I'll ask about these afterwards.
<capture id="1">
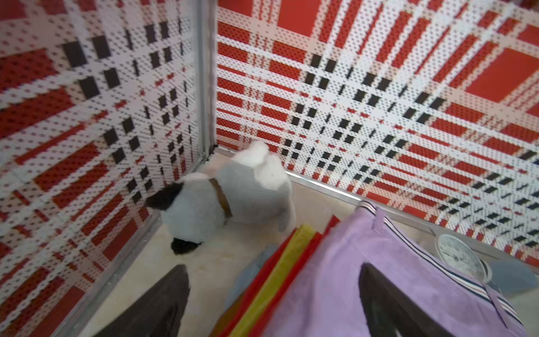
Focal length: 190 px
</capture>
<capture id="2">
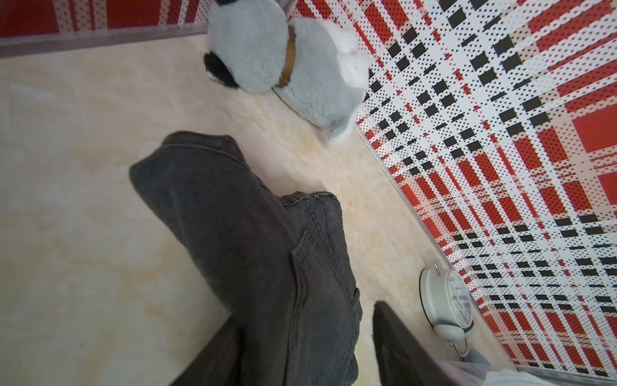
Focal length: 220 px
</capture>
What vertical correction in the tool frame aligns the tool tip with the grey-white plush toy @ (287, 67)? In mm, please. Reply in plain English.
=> Measured in the wrist cam image, the grey-white plush toy @ (287, 67)'s vertical distance from the end effector's aim line is 96 millimetres up.
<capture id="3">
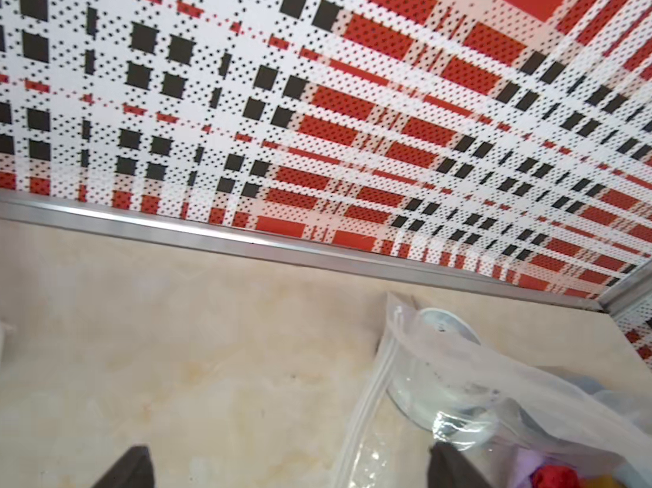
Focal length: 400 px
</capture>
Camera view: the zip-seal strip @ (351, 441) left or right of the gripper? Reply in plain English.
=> To reach the zip-seal strip @ (351, 441), the hand has to go right.
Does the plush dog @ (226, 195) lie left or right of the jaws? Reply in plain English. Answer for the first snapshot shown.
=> Relative to the end effector, the plush dog @ (226, 195) falls on the left.
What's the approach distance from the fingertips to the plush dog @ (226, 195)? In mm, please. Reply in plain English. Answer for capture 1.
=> The gripper's remaining advance to be level with the plush dog @ (226, 195) is 219 millimetres.
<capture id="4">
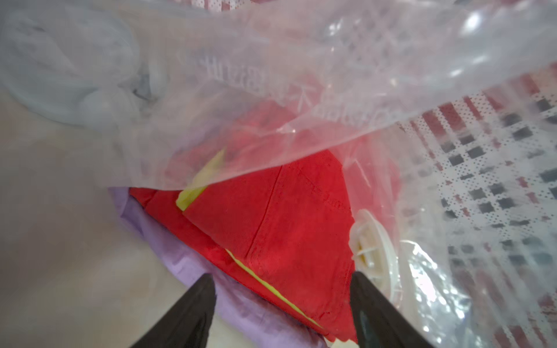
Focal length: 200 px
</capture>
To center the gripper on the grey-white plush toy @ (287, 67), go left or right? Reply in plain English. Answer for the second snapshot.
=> With respect to the fingers, the grey-white plush toy @ (287, 67) is located on the left.
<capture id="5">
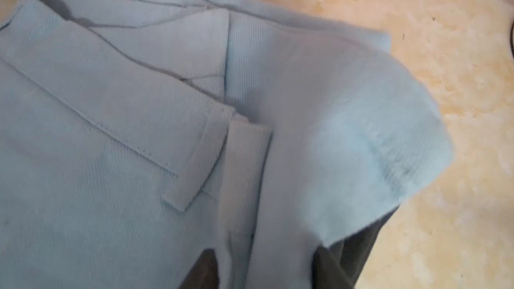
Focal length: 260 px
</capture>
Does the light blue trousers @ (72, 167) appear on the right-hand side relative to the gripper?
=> no
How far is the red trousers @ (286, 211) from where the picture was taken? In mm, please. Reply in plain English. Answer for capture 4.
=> The camera is separated from the red trousers @ (286, 211) by 209 millimetres.
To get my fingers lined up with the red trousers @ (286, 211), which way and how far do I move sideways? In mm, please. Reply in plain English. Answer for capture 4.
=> To line the gripper up with the red trousers @ (286, 211), it needs to move 6 millimetres right.
